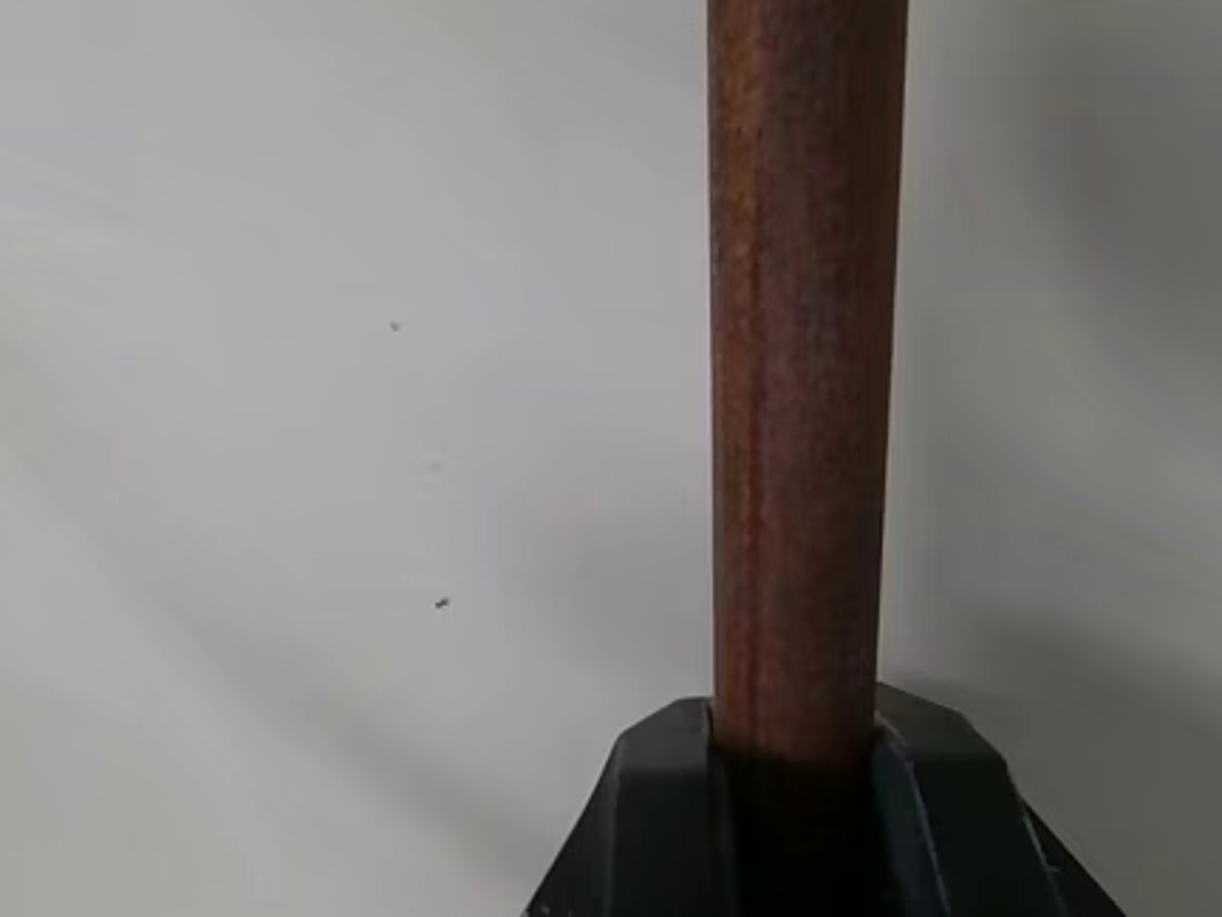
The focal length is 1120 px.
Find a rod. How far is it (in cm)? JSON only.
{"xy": [807, 18], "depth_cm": 6.6}
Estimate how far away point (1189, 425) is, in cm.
9.8
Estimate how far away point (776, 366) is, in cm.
7.2
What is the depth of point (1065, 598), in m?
0.104
